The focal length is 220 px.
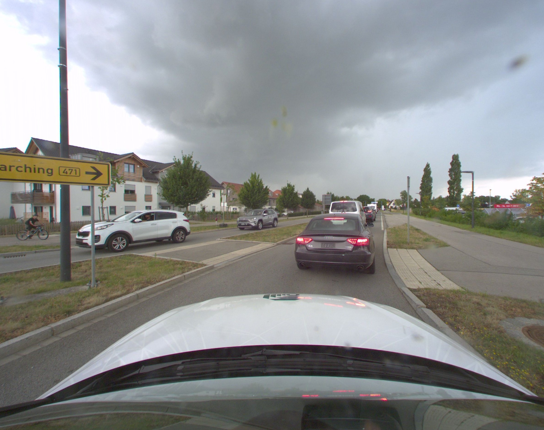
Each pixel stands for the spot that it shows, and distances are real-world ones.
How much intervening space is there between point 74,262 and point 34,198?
1027 inches

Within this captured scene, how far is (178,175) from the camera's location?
65.6ft

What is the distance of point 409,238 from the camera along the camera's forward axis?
387 inches

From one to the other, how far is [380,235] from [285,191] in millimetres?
30625

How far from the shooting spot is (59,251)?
9354 mm

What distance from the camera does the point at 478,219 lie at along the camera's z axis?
2000cm

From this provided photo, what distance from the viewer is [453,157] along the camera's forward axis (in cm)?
6377

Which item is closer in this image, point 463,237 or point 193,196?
point 463,237

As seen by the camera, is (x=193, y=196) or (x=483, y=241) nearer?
(x=483, y=241)

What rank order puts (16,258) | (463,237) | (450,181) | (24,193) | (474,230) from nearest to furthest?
(16,258)
(463,237)
(474,230)
(24,193)
(450,181)

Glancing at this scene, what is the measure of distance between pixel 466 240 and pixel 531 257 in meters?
3.61

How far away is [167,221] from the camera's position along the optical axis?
10.5 metres

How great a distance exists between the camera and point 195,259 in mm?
6935

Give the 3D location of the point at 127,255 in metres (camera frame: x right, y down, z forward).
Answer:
(-4.77, 1.31, 7.54)

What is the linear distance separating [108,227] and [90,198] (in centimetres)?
2364

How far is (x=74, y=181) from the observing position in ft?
13.4

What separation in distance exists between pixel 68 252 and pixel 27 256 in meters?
1.08

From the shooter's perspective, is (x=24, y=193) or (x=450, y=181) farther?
(x=450, y=181)

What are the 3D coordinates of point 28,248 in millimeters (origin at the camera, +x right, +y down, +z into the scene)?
(-10985, 1487, 10408)

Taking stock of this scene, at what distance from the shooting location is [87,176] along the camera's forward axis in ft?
13.8

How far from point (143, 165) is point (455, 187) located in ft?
258

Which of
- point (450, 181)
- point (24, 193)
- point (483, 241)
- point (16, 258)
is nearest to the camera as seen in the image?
point (16, 258)

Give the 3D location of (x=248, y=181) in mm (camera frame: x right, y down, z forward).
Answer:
(-3341, -4752, 31467)
